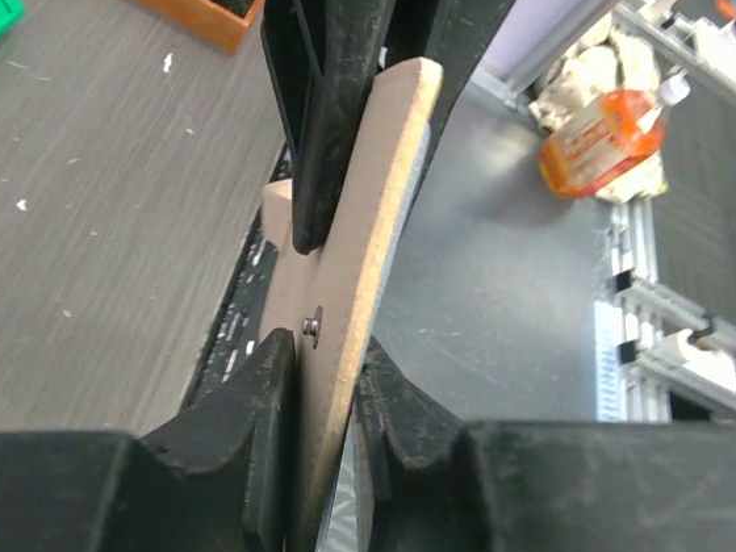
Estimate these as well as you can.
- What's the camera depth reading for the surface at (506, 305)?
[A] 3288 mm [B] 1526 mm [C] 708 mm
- C
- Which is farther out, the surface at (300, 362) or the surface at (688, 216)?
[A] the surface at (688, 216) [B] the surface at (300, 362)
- A
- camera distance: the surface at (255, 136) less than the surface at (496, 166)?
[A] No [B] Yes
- B
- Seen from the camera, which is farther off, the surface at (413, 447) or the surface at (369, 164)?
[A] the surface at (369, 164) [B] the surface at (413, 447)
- A
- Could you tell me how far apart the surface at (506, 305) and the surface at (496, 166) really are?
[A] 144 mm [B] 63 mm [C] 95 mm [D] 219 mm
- D
